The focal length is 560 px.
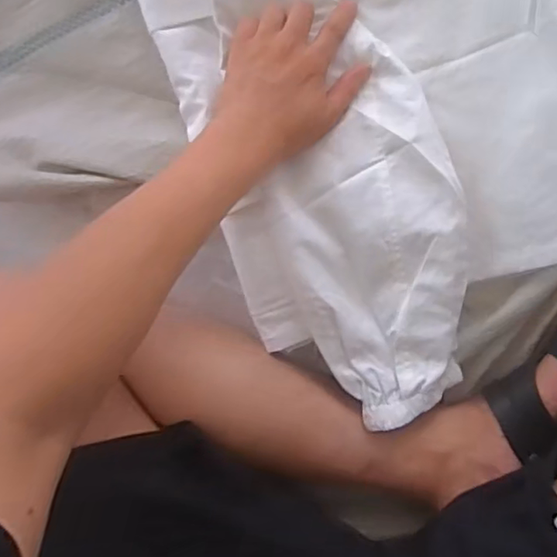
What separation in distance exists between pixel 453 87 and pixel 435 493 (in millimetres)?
401

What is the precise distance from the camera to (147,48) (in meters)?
0.547

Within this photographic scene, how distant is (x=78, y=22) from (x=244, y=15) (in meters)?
0.158

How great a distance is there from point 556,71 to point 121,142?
41.3cm

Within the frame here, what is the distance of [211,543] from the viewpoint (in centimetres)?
50.8

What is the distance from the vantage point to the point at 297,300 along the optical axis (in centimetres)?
53.9

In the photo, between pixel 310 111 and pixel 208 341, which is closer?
pixel 310 111

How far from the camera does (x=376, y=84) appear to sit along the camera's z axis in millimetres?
517

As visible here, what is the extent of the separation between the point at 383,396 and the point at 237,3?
1.305 feet

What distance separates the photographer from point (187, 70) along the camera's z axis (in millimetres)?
519

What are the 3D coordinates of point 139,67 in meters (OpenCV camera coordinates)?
(-0.132, -0.207, 0.550)

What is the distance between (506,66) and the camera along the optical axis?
19.27 inches

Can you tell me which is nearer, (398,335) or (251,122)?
(251,122)

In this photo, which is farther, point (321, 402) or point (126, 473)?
point (321, 402)

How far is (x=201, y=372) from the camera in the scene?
0.520 m

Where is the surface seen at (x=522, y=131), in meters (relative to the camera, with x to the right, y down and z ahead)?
(0.237, -0.143, 0.495)

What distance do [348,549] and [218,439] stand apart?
15.0 cm

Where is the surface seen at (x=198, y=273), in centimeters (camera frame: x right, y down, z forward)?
(-7.8, -1.0, 61.1)

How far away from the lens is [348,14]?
516 millimetres

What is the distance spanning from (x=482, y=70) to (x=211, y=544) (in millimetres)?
486

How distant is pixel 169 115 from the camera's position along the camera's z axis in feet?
1.808
